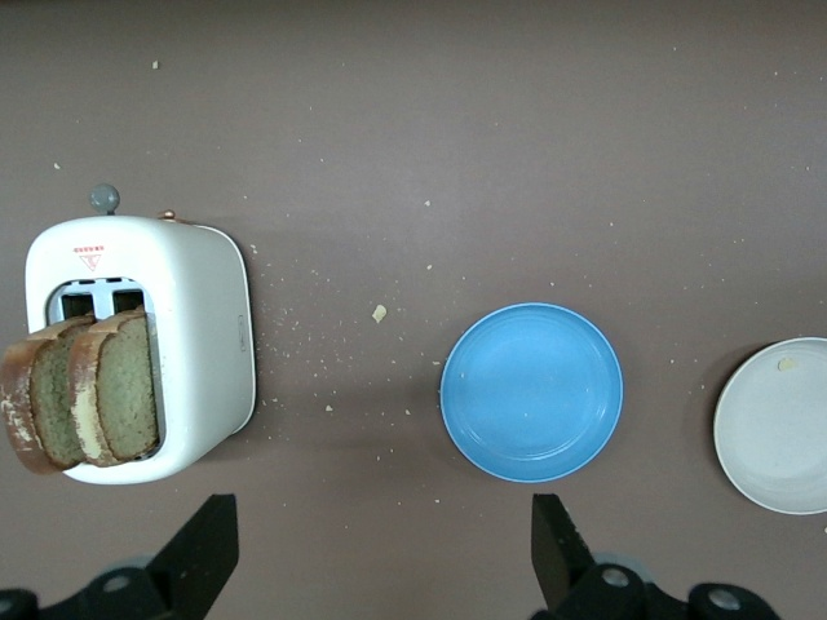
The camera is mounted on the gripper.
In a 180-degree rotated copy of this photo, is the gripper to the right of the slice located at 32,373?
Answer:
No.
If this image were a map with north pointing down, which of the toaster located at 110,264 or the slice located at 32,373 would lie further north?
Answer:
The slice.
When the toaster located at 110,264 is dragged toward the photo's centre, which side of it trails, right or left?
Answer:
Left.
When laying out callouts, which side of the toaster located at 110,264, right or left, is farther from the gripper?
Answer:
Left.
